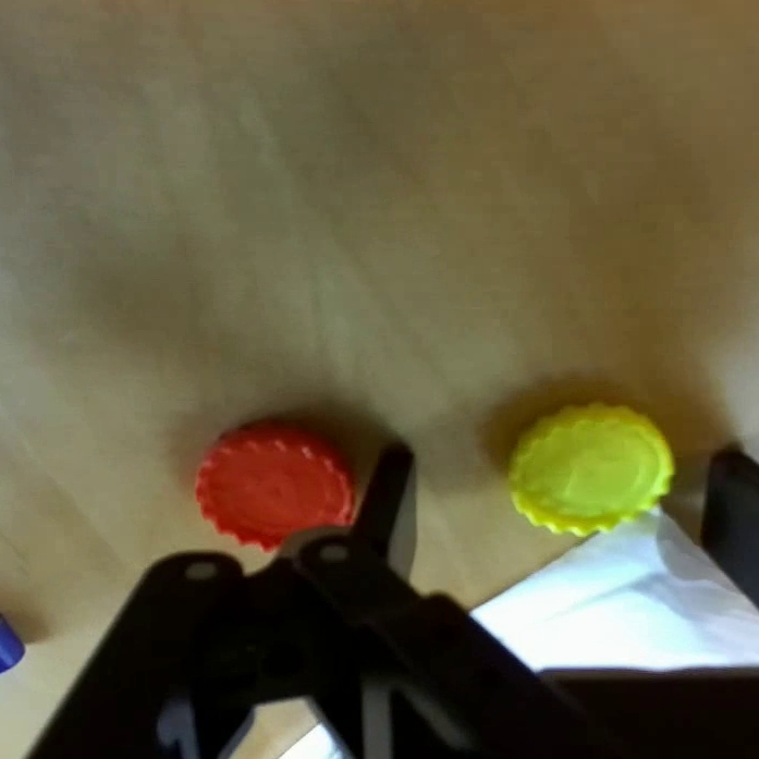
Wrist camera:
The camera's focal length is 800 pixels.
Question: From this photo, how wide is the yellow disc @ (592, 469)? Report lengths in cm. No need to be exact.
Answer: 3 centimetres

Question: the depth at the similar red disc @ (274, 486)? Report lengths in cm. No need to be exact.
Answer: 16 centimetres

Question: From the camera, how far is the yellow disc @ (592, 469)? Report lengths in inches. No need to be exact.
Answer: 6 inches

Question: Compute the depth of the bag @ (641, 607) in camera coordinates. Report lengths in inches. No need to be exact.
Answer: 7 inches

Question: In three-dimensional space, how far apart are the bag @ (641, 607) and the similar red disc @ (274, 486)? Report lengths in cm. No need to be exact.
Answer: 8 centimetres

